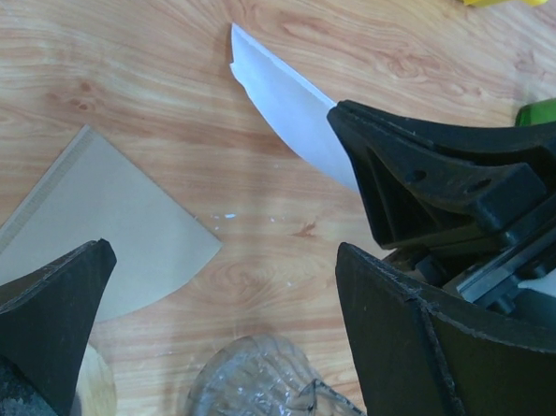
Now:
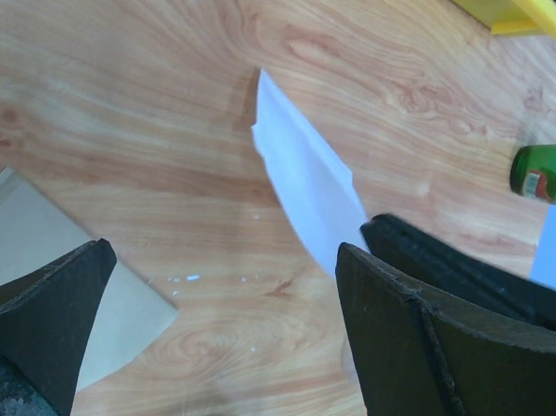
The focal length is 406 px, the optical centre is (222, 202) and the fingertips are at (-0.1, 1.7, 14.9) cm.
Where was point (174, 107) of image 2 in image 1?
[200, 78]
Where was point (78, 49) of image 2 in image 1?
[127, 38]
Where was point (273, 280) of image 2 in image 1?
[299, 222]
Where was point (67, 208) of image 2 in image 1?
[130, 155]
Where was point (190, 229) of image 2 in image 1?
[223, 175]
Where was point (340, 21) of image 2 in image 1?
[324, 5]
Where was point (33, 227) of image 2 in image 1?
[106, 169]
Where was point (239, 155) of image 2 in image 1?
[253, 115]
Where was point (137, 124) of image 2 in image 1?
[173, 92]
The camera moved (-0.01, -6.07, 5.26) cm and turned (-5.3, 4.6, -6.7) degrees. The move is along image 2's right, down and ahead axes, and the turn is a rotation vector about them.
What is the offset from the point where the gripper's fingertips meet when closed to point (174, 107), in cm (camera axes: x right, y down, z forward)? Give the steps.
Match in image 1: (200, 78)
Lens distortion: small
With the camera's turn undone = (200, 78) rotated by (5.3, -4.6, 6.7) degrees = (183, 31)
Parallax in y = 31 - 107 = -76 px
Pixels from centre = 31 - 202 = -171 px
Depth = (focal length * move down - pixels from centre * move ahead) / parallax = (406 * (-6.07) - (-171) * 5.26) / (-76) = (-2464.42 - (-899.46)) / (-76) = -1564.96 / (-76) = 20.6 cm
Right of the camera = (x - centre x) * depth / focal length = (174 - 222) * 20.6 / 406 = -2.4 cm
Down from the camera = (y - centre y) * depth / focal length = (107 - 202) * 20.6 / 406 = -4.8 cm
Offset = (right, down, depth) - fingertips = (-2.4, -4.8, 20.6) - (-0.1, 1.7, 14.9) = (-2.3, -6.5, 5.7) cm
Would the fingertips close on that exact spot? no
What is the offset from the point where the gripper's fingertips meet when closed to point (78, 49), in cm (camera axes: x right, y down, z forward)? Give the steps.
Match in image 1: (127, 38)
Lens distortion: small
With the camera's turn undone = (127, 38) rotated by (5.3, -4.6, 6.7) degrees = (110, -24)
Parallax in y = -24 - 49 = -73 px
Pixels from centre = -24 - 202 = -226 px
Depth = (focal length * move down - pixels from centre * move ahead) / parallax = (406 * (-6.07) - (-226) * 5.26) / (-73) = (-2464.42 - (-1188.76)) / (-73) = -1275.66 / (-73) = 17.5 cm
Right of the camera = (x - centre x) * depth / focal length = (78 - 222) * 17.5 / 406 = -6.2 cm
Down from the camera = (y - centre y) * depth / focal length = (49 - 202) * 17.5 / 406 = -6.6 cm
Offset = (right, down, depth) - fingertips = (-6.2, -6.6, 17.5) - (-0.1, 1.7, 14.9) = (-6.1, -8.3, 2.6) cm
Would the fingertips close on that exact spot? no
